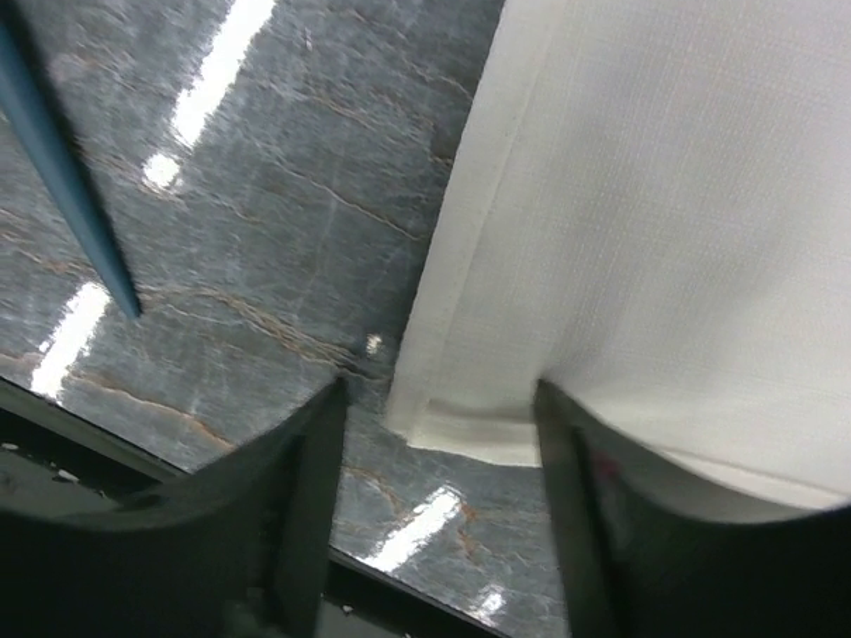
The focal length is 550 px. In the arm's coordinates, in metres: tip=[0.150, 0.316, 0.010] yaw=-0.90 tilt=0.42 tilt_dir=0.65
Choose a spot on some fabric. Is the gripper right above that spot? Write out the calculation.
Fabric: at (667, 238)
Spot straight below the gripper: (440, 387)
Offset right in the image: about 0.056 m
Offset up in the image: about 0.043 m
Image right, in the arm's axes = (cos(yaw), sin(yaw)) = (cos(-0.90), sin(-0.90)) = (0.622, -0.783)
Image up, in the arm's axes = (-sin(yaw), cos(yaw)) = (0.783, 0.622)
Move = offset right * image right + offset up * image up = 0.056 * (0.622, -0.783) + 0.043 * (0.783, 0.622) = (0.069, -0.017) m
Target = tip + move = (0.150, 0.316) + (0.069, -0.017) = (0.219, 0.299) m
Distance to move = sqrt(0.069^2 + (-0.017)^2) = 0.071 m
Lined up (within 0.02 m)? 0.071 >= 0.02, so no
